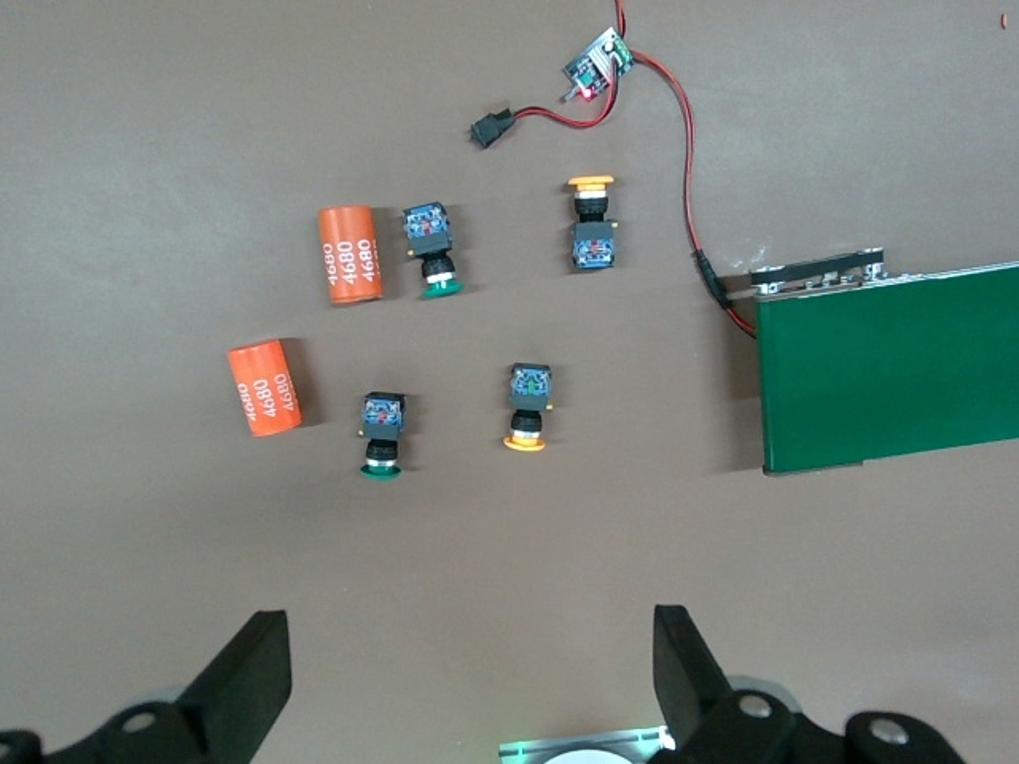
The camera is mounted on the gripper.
<question>Tell me how long the orange cylinder at <344, 229> is, end to end. Measure in mm.</question>
<answer>79 mm or so.</answer>
<question>Compared to 20 mm, is the orange cylinder at <344, 229> wider?</question>
<answer>yep</answer>
<question>What distance separates the black connector at <486, 131> from the camera? Measure in mm.</question>
<answer>It's 525 mm away.</answer>
